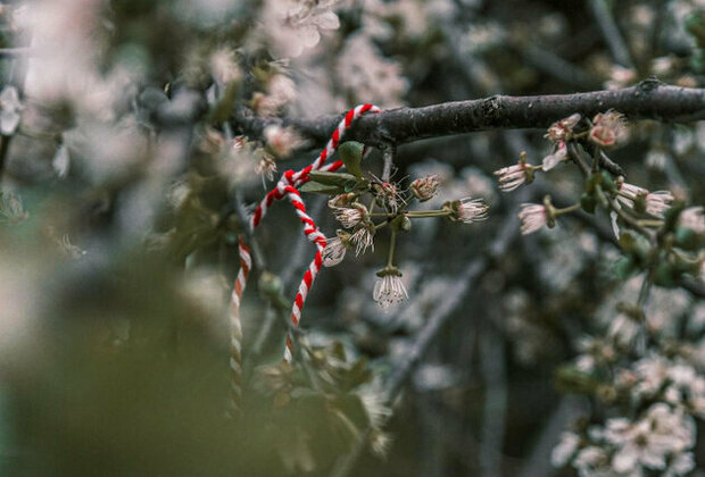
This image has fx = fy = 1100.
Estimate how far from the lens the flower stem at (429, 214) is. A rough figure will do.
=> 30 cm from the camera.
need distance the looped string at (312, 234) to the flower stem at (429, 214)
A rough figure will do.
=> Estimated: 3 cm.
